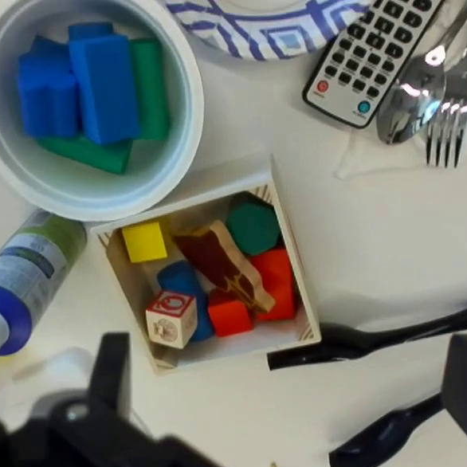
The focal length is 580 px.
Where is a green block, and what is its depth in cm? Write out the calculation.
Pixel: (144, 49)
Opposite edges: (145, 38), (155, 139)
Apparent size = sqrt((155 - 145)^2 + (139 - 38)^2) = 101 px
Actual size: about 6.0 cm
Distance from the camera = focal length * actual size / apparent size = 580 * 6.0 / 101 = 34.5 cm
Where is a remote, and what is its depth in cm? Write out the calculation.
Pixel: (364, 58)
Opposite edges: (342, 32), (401, 68)
Apparent size = sqrt((401 - 342)^2 + (68 - 32)^2) = 69 px
Actual size: about 4.5 cm
Distance from the camera = focal length * actual size / apparent size = 580 * 4.5 / 69 = 37.8 cm
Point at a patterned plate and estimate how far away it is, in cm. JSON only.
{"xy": [261, 30], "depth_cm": 36.9}
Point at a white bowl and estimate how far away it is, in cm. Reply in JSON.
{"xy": [84, 194], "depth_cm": 40.5}
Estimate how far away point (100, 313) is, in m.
0.512
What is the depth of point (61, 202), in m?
0.398
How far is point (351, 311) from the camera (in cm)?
48.9
